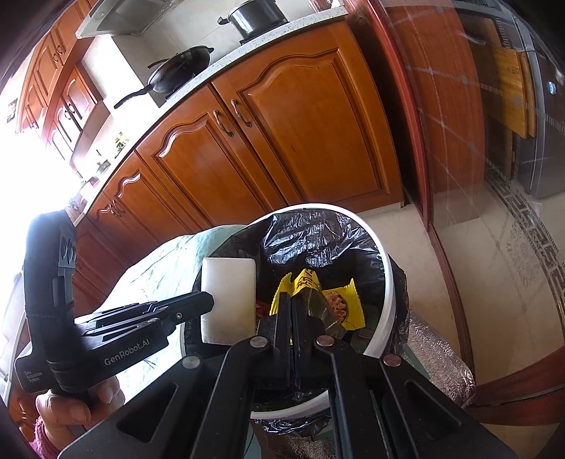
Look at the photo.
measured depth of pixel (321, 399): 10 cm.
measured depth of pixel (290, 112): 58 cm.
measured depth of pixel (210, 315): 17 cm.
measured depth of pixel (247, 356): 7 cm.
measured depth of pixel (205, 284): 18 cm.
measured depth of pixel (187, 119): 61 cm.
